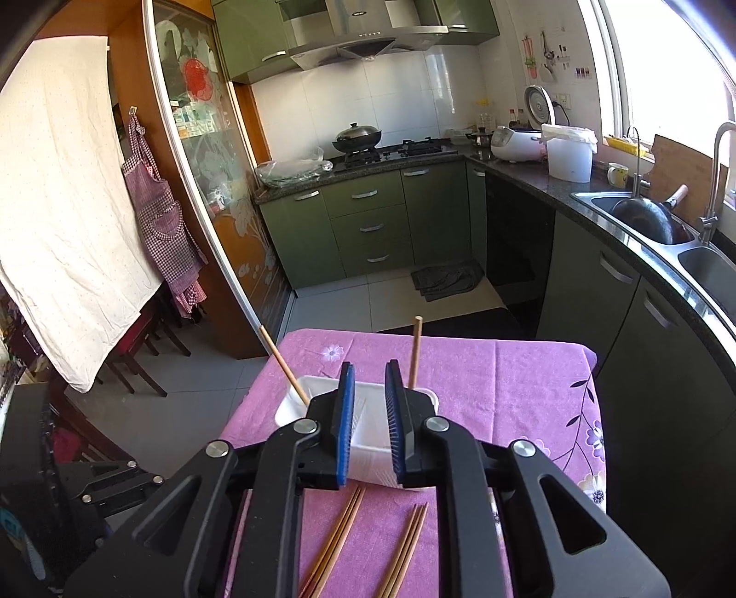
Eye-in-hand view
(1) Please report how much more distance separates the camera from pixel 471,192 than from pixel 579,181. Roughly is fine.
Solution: I'd say 72 centimeters.
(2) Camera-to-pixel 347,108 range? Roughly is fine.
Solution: About 168 centimeters.
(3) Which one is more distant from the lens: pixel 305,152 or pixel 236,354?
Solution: Pixel 305,152 is deeper.
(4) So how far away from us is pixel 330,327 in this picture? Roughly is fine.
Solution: It's 172 centimeters away.
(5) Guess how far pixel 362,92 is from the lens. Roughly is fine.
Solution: Its depth is about 162 centimeters.
